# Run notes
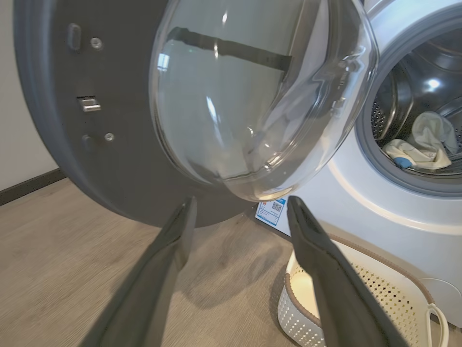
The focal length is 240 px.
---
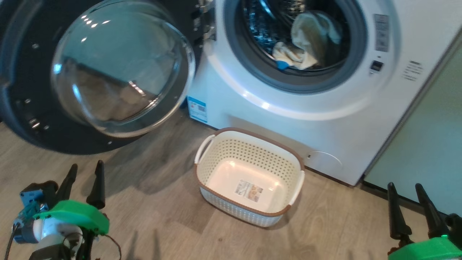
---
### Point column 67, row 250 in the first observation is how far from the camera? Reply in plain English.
Depth: 62.8 centimeters.

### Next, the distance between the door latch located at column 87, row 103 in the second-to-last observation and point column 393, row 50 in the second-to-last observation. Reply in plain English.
I get 45.8 centimeters.

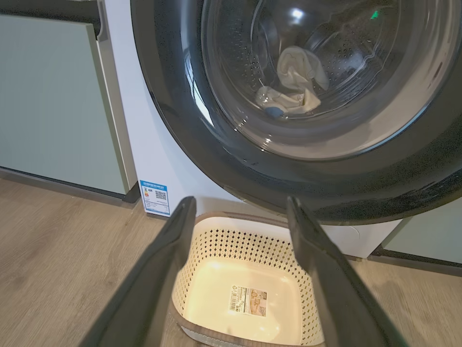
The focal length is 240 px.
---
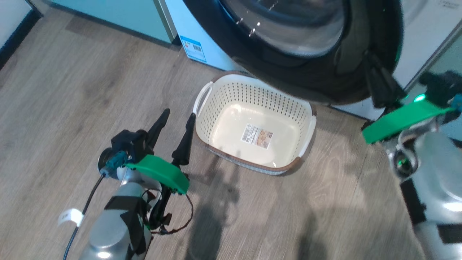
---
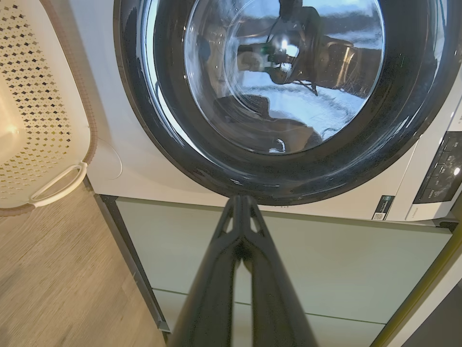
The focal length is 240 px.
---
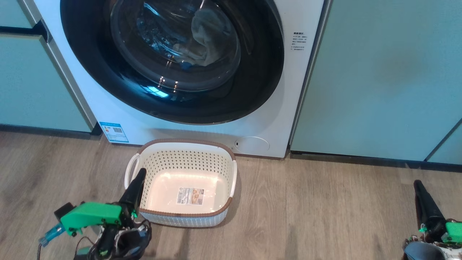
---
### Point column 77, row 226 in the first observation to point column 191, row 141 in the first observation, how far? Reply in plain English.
Best guess: 63.4 centimeters.

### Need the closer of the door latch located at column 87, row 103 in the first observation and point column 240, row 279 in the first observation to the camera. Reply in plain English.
It's the door latch located at column 87, row 103 in the first observation.

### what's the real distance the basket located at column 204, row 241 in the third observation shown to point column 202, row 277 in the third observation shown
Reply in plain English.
Estimated: 8.4 centimeters.

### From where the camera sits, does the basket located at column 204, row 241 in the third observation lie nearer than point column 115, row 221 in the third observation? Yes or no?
Yes

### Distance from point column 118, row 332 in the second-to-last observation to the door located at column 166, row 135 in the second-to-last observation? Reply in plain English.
74.8 centimeters

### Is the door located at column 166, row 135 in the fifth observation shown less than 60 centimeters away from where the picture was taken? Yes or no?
Yes

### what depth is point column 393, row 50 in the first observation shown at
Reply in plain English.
The camera is 37.5 centimeters from point column 393, row 50 in the first observation shown.

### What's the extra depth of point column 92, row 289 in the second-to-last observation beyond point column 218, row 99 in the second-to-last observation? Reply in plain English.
About 25.6 centimeters.

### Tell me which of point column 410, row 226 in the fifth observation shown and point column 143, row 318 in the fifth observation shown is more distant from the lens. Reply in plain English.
That would be point column 143, row 318 in the fifth observation shown.

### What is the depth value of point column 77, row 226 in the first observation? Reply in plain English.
69.7 centimeters or so.

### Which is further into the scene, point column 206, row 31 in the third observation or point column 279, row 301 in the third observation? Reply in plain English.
Point column 279, row 301 in the third observation, I'd say.

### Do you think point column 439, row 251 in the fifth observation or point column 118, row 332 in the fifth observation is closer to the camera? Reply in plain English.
Point column 439, row 251 in the fifth observation, by the look of it.

